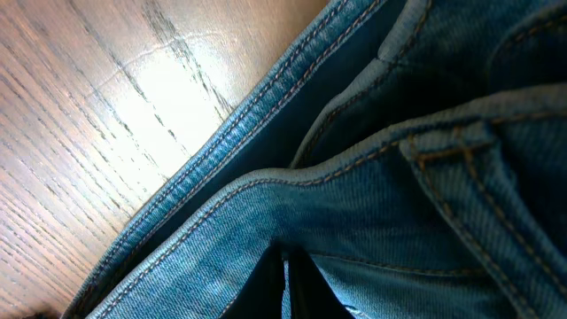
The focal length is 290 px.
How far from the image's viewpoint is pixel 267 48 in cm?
8.8

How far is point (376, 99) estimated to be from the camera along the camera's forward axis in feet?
0.294

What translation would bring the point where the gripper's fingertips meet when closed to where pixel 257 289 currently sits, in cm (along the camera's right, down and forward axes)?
(-0.5, -0.4, -3.1)

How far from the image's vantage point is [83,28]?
8.6cm

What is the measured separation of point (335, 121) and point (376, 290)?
58 mm

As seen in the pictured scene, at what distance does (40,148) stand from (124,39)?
2.24 inches

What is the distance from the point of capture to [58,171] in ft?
0.364

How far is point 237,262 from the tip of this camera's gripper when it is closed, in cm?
2.0

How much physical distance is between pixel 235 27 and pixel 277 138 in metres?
0.037

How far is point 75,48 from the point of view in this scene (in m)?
0.088

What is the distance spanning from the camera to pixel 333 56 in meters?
0.088

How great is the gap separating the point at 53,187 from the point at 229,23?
0.097 meters

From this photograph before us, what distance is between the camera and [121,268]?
0.118 meters

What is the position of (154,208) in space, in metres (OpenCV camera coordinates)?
(-0.051, 0.019, 0.111)

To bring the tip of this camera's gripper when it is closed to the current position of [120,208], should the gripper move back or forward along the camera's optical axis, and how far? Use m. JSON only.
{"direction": "forward", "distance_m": 0.025}

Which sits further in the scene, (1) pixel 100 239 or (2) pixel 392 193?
(1) pixel 100 239

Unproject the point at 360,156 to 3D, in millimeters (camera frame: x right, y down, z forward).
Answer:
(21, -1, 80)

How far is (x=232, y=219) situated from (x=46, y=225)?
0.091 metres

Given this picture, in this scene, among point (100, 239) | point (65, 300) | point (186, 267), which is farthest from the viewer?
point (65, 300)

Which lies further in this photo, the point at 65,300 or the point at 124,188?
the point at 65,300

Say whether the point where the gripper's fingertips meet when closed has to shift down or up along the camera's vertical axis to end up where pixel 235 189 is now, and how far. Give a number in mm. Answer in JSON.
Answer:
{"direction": "up", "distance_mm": 24}

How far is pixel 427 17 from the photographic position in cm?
7.8

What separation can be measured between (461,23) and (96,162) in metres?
0.130

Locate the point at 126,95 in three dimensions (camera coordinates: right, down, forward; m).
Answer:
(-0.053, -0.021, 0.095)

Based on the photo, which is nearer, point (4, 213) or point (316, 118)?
point (316, 118)

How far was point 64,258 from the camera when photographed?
136 mm

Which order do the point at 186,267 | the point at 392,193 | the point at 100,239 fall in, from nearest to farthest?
the point at 392,193 → the point at 186,267 → the point at 100,239
